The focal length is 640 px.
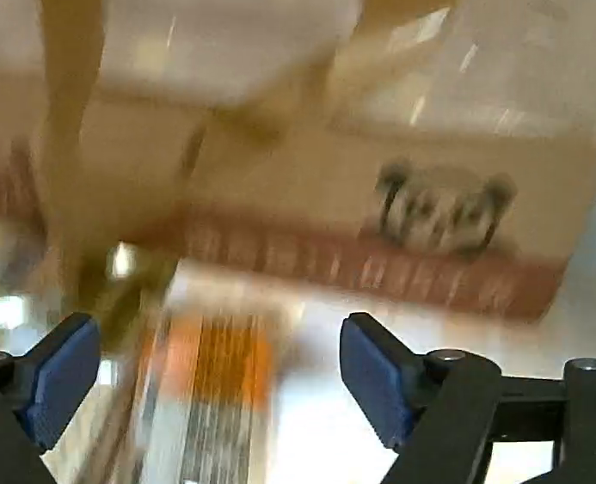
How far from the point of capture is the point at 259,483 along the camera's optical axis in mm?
193

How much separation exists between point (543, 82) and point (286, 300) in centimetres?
12.9

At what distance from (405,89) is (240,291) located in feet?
0.357

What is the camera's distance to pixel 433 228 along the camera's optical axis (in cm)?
22.2

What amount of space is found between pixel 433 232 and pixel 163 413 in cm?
11.2

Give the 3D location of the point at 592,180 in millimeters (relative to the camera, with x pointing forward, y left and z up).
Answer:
(197, -98, 18)

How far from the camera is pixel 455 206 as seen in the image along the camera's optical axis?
21.4cm

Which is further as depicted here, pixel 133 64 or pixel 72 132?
pixel 72 132

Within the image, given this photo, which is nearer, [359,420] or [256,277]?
[359,420]

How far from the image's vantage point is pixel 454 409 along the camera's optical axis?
0.267ft

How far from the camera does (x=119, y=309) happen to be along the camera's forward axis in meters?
0.239

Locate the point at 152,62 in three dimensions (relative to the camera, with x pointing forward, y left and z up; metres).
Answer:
(0.201, 0.047, 0.059)

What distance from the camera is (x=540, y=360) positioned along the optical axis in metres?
0.231

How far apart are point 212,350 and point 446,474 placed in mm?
172

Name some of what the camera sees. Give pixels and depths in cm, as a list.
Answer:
- blurred orange packet [218, 373]: 22.4 cm

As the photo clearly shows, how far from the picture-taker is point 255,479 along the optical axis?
194 millimetres

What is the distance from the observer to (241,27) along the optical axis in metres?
0.187

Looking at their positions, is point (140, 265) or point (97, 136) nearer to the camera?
point (97, 136)
